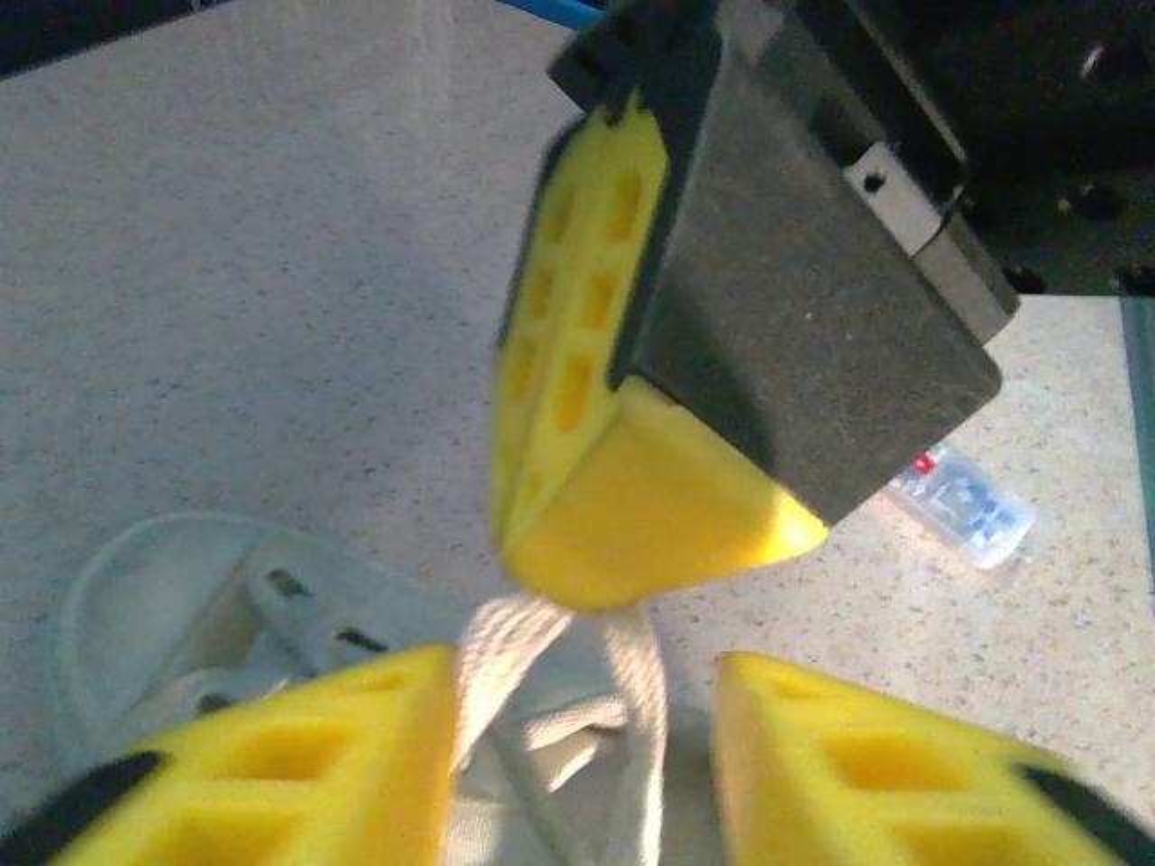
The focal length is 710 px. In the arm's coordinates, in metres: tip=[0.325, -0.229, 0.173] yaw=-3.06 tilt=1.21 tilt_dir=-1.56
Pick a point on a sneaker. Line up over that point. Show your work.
Sneaker: at (172, 587)
Where the gripper would land: (525, 828)
Gap right in the image ~ -0.103 m
Gap up in the image ~ 0.063 m
Image right, in the arm's axes = (cos(yaw), sin(yaw)) = (cos(-3.06), sin(-3.06)) = (-0.997, -0.082)
Image up, in the arm's axes = (-sin(yaw), cos(yaw)) = (0.082, -0.997)
Move = gap right * image right + gap up * image up = -0.103 * (-0.997, -0.082) + 0.063 * (0.082, -0.997) = (0.108, -0.054) m
Goal = tip + move = (0.325, -0.229) + (0.108, -0.054) = (0.433, -0.283) m
Length of the move = sqrt(0.108**2 + (-0.054)**2) = 0.121 m
Lined up before moving (within 0.02 m)? 0.121 >= 0.02, so no
